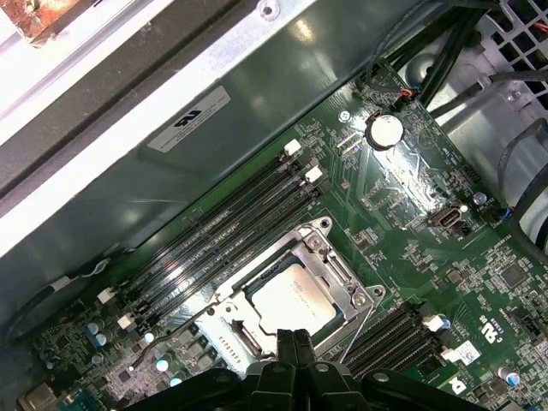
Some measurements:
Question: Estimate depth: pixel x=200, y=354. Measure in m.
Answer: 0.220 meters

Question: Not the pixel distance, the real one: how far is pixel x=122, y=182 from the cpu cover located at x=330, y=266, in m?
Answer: 0.138 meters

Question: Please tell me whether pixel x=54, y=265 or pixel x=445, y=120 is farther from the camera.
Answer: Pixel x=445, y=120

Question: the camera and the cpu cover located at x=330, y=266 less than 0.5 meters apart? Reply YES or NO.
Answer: YES

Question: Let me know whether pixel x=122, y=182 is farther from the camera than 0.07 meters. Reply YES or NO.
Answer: YES

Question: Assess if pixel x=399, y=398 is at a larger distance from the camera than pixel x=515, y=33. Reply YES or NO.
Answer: NO

